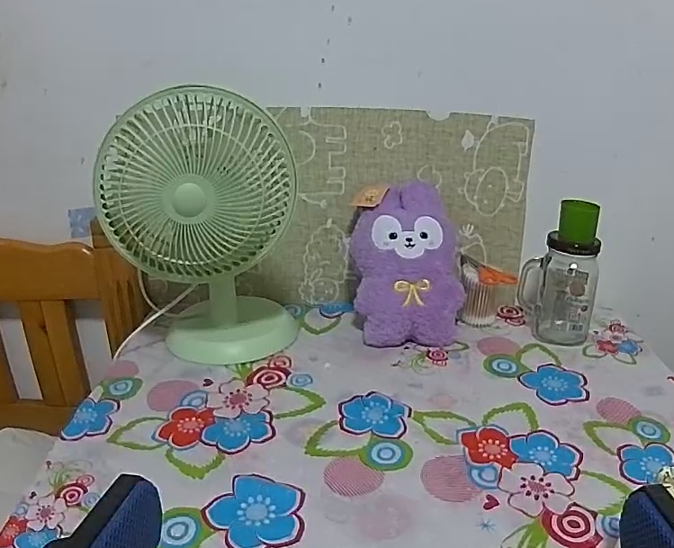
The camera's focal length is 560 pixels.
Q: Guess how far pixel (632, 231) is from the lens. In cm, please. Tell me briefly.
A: About 78.4 cm.
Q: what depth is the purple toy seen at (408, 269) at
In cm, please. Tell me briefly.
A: About 68.3 cm from the camera.
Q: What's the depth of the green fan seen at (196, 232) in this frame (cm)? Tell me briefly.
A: Roughly 55.6 cm from the viewpoint.
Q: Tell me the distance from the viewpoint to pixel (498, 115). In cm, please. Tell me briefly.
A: That's 73.5 cm.
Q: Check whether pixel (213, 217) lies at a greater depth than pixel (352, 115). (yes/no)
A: No
